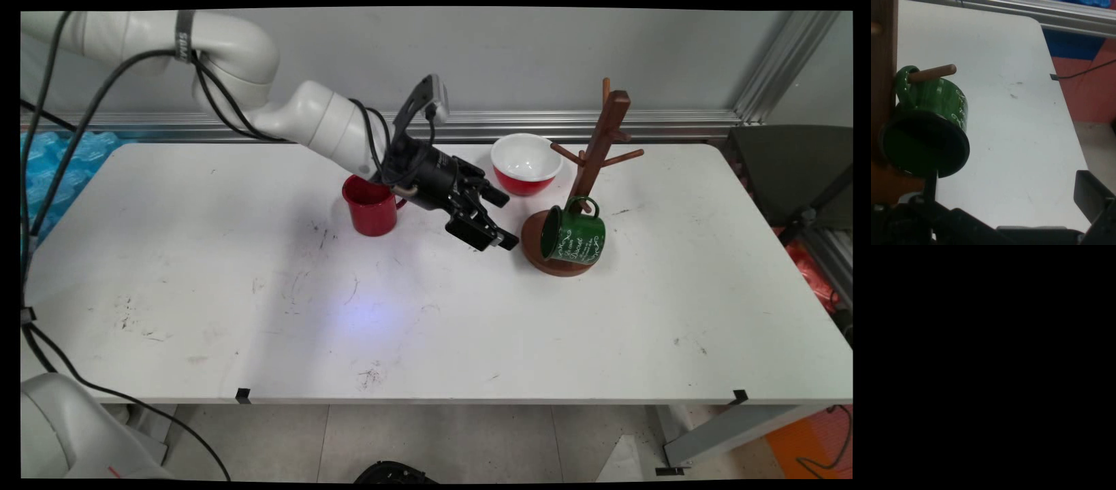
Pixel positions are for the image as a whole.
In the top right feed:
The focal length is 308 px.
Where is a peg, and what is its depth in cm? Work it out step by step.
Pixel: (934, 72)
Edge pixels: (908, 79), (956, 68)
Apparent span = √((956 − 908)² + (79 − 68)²) = 49 px
Physical span ≈ 4.8 cm
Distance = focal length × physical span / apparent span = 308 × 4.8 / 49 = 30.2 cm
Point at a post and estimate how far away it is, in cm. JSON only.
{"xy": [881, 77], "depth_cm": 27.5}
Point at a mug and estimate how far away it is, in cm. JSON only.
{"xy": [930, 138], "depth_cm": 33.7}
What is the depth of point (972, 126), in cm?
46.4
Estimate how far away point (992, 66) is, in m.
0.570
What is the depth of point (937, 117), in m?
0.281
